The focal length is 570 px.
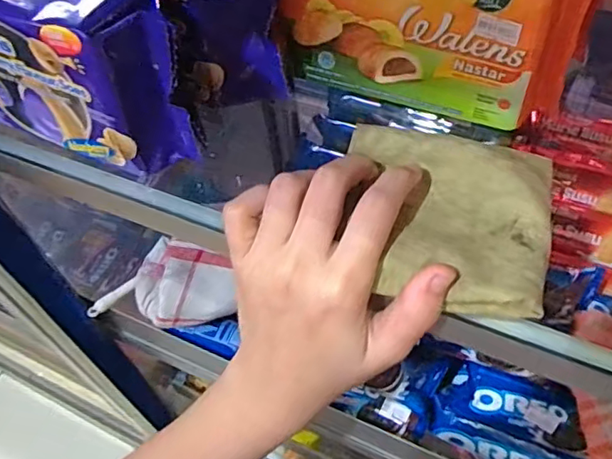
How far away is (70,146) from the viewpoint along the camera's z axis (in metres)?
0.32

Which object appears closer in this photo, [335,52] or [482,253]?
[482,253]

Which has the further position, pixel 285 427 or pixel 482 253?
pixel 285 427

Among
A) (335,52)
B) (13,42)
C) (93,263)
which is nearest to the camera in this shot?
(13,42)

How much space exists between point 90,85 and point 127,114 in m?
0.02

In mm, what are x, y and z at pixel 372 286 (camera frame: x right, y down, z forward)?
(30, 25, 250)

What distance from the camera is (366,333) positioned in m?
0.25

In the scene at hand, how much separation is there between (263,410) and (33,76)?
206 mm

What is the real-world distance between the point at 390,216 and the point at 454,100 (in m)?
0.10

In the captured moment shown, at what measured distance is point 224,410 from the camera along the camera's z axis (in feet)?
0.97

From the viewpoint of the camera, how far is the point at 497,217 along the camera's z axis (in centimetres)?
26.2

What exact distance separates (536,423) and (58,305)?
39.1 centimetres

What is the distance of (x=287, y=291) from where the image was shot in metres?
0.24

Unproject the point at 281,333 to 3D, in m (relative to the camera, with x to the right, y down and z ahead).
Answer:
(-0.011, 0.046, 0.253)

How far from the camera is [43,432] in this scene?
6.069 ft

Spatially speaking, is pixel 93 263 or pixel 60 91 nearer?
pixel 60 91

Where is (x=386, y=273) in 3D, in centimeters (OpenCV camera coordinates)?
(3.6, 1.9, 25.1)

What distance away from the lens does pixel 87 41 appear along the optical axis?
0.822ft

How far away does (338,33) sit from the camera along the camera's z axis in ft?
1.02

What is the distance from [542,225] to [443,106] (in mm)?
96

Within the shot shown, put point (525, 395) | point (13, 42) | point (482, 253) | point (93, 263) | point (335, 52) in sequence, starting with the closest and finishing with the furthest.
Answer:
point (482, 253)
point (13, 42)
point (335, 52)
point (525, 395)
point (93, 263)

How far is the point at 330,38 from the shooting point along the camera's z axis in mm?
318

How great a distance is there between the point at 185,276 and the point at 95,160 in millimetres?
160
